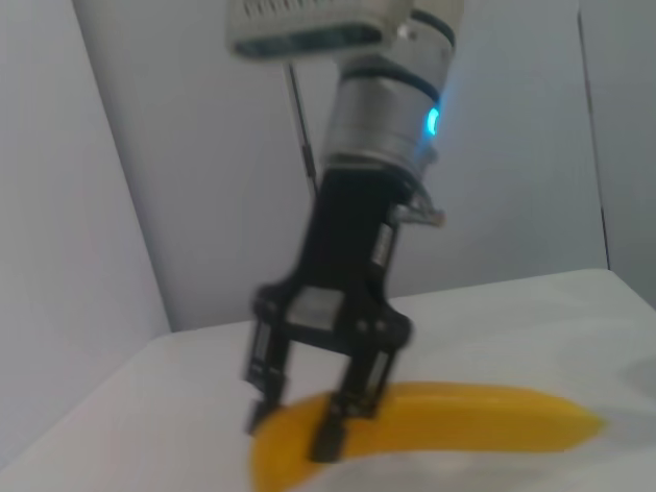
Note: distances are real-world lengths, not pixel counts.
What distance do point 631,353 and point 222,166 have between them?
1.811 feet

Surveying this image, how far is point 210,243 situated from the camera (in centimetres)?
89.9

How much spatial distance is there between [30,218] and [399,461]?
0.46 metres

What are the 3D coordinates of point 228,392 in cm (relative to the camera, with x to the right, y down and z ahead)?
(-9.9, 14.7, 63.8)

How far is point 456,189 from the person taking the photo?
82.6 centimetres

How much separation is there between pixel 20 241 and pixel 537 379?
51.4 centimetres

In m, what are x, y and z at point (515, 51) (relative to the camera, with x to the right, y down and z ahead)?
(0.226, -0.234, 0.774)

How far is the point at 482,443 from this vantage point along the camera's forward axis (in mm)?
378

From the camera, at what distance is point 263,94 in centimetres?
83.2

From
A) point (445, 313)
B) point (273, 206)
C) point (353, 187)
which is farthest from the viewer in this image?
point (273, 206)

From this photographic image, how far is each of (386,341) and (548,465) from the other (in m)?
0.18

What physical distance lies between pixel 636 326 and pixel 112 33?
0.72 metres

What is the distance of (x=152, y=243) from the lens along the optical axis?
915 mm

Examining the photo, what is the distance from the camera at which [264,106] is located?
836mm

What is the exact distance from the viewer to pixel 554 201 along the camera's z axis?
32.03 inches

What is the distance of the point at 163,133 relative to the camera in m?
0.87

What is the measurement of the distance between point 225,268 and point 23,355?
327mm

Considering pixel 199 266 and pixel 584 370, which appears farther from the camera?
pixel 199 266

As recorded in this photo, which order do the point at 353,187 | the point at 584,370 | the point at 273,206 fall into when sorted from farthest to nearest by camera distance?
the point at 273,206 → the point at 584,370 → the point at 353,187

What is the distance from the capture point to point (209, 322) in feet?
3.06

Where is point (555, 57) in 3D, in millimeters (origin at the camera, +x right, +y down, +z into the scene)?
(272, -226, 771)

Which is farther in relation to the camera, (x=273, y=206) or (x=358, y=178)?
(x=273, y=206)

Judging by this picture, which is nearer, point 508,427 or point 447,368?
point 508,427
